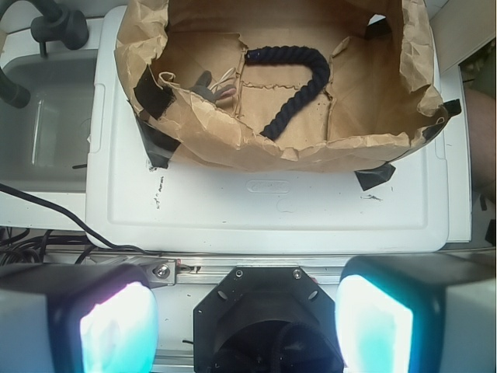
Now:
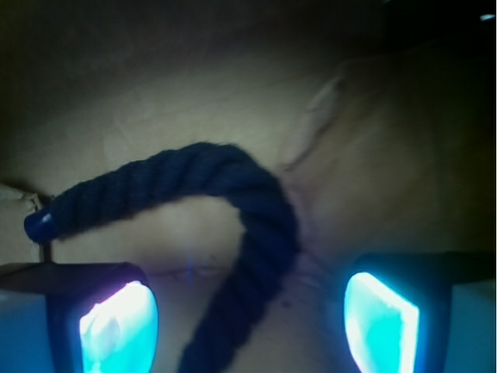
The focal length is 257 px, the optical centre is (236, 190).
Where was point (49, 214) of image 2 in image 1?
[258, 53]
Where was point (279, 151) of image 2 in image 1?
[329, 55]
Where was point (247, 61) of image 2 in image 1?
[324, 29]
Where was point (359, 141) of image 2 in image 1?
[352, 58]
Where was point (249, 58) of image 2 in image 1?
[325, 28]
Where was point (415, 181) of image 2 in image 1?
[366, 73]
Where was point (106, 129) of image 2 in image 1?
[275, 36]
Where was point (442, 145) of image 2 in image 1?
[375, 64]
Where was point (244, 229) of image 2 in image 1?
[314, 74]
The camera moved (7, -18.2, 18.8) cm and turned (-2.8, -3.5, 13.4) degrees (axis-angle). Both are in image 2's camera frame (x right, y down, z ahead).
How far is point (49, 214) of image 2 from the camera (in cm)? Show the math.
In image 1: (258, 53)
Lens distortion: too large to triangulate
Depth by eye ≈ 8.9 cm
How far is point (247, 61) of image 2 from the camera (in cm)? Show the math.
In image 1: (324, 29)
Lens distortion: too large to triangulate
Depth by eye ≈ 9.2 cm
